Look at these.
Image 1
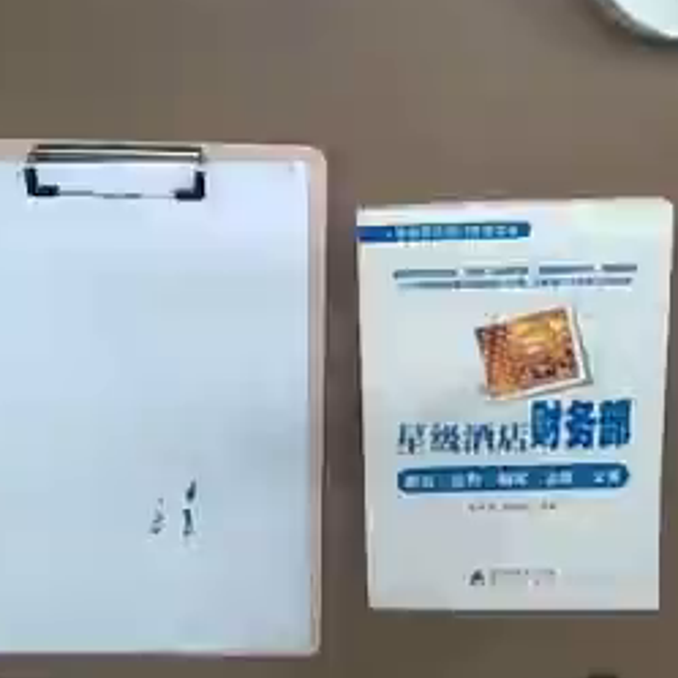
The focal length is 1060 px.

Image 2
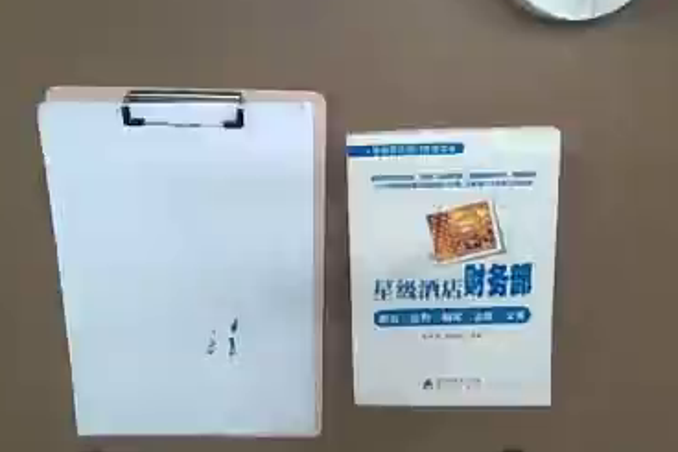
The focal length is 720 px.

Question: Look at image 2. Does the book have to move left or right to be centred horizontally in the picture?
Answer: left

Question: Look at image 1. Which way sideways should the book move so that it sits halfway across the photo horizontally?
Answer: left

